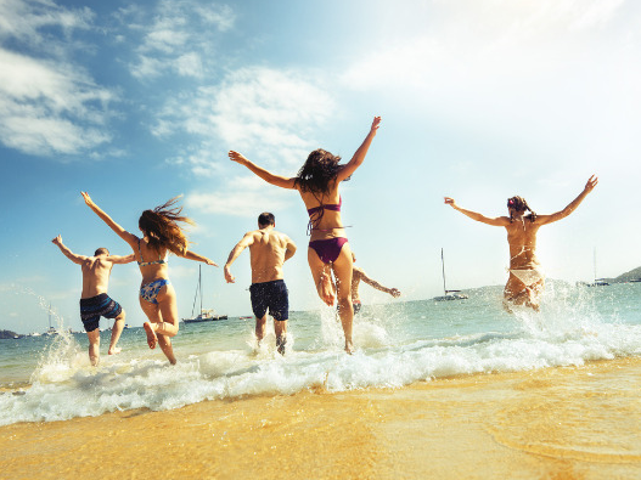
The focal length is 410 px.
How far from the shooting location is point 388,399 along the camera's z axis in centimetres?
303

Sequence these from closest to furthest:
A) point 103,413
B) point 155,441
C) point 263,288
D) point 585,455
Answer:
1. point 585,455
2. point 155,441
3. point 103,413
4. point 263,288

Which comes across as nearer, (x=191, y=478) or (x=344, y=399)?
(x=191, y=478)

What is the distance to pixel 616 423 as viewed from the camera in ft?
6.51

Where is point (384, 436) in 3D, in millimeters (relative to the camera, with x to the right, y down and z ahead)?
(348, 1060, 2186)

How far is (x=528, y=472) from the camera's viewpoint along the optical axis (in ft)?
5.20

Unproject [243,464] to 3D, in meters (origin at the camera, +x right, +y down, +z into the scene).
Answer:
(-0.37, 1.10, 2.03)

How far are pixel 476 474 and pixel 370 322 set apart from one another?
7249mm

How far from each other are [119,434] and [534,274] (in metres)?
5.90

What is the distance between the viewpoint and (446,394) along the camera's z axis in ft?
9.99

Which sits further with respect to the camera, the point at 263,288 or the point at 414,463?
the point at 263,288

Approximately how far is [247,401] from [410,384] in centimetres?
141

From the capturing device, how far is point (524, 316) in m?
6.27

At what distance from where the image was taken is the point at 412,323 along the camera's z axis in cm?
1549

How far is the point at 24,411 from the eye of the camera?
3.87 metres

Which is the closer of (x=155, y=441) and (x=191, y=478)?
(x=191, y=478)

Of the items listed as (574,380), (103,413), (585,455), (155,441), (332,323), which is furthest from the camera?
(332,323)

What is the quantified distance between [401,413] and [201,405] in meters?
1.81

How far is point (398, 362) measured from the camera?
13.1 ft

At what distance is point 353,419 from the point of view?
2.57m

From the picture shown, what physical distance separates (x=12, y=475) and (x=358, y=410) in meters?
1.95

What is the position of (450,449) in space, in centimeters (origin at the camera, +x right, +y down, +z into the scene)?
(62, 100, 193)

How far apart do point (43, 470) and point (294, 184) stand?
11.6 feet
